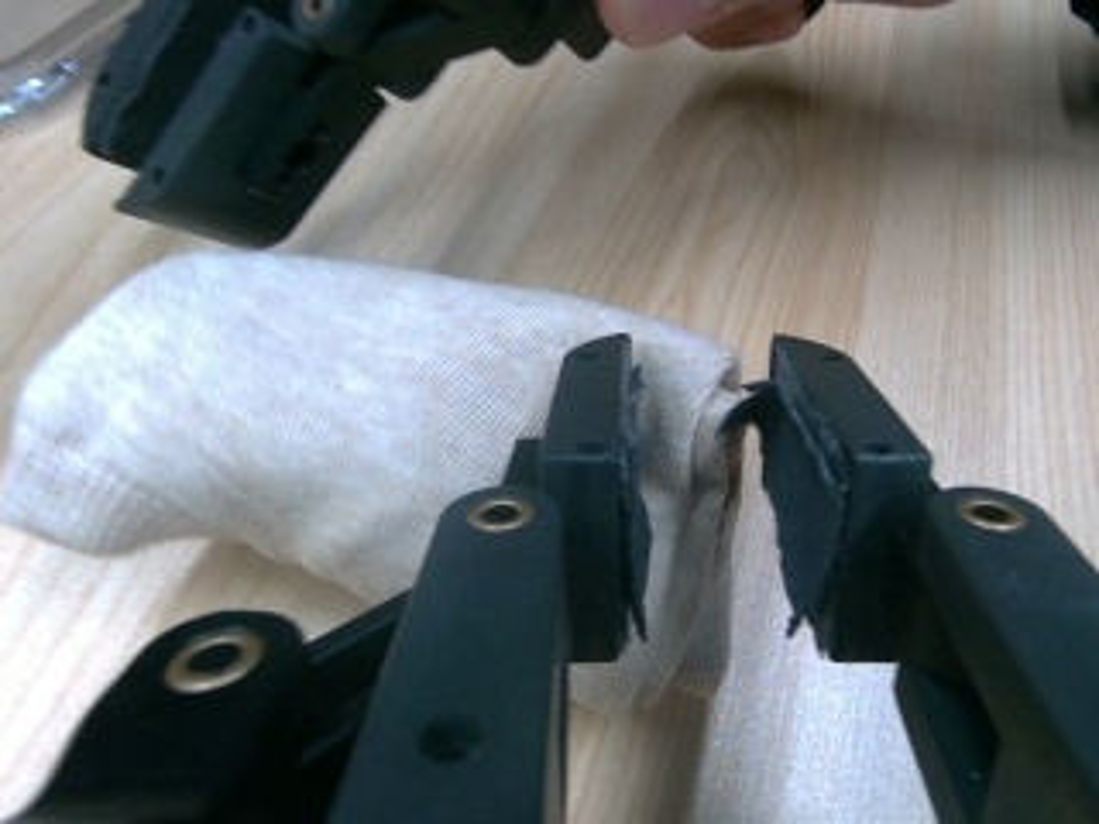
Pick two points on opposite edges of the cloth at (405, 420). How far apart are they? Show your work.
Real span: about 4.7 cm
Opposite edges: (355, 587), (449, 279)
Span in the image = sqrt((449 - 355)^2 + (587 - 279)^2) = 322 px
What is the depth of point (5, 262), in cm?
14.9
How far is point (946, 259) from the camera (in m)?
0.17
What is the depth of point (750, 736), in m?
0.11
